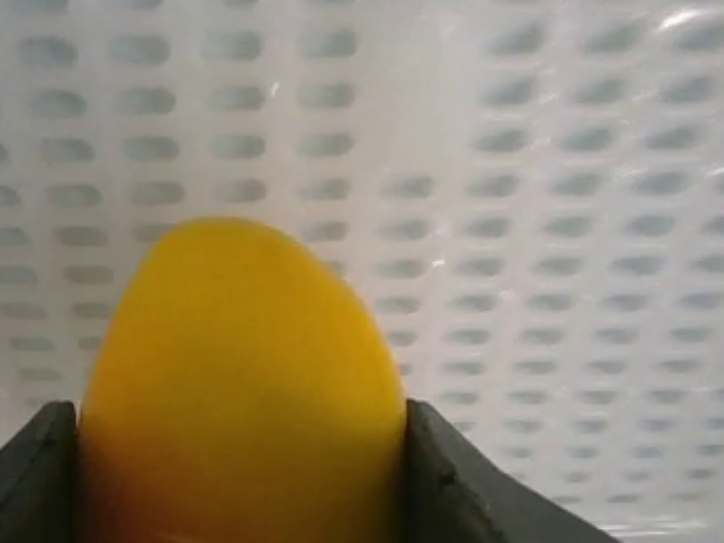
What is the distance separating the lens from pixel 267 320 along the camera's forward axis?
12.2cm

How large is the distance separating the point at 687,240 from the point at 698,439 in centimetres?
6.3

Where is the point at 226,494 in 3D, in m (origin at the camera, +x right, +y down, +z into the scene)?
(-0.019, 0.030, 0.116)

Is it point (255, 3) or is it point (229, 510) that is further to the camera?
point (255, 3)

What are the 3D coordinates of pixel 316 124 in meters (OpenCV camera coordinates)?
(-0.009, -0.026, 0.156)

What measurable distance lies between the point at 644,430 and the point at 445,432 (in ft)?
0.333

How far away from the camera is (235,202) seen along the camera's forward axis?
6.43 inches

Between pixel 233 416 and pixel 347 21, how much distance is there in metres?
0.069

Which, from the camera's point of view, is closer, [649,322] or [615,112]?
[615,112]

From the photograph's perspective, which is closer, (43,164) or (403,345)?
(43,164)

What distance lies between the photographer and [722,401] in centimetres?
21.0

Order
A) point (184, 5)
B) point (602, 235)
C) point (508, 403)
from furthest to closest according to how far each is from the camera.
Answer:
1. point (508, 403)
2. point (602, 235)
3. point (184, 5)

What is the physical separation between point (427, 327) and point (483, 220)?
2.8 centimetres

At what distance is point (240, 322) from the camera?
0.121m

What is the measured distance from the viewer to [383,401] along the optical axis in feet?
0.424

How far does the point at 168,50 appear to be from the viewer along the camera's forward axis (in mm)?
144

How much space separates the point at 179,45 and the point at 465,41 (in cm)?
4.8

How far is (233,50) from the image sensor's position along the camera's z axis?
14.6 cm

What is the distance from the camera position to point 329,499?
0.394ft

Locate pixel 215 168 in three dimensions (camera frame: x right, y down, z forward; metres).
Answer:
(-0.027, -0.019, 0.159)

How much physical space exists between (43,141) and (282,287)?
5.7cm

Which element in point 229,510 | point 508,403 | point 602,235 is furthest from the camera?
point 508,403

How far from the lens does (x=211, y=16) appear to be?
14.2cm
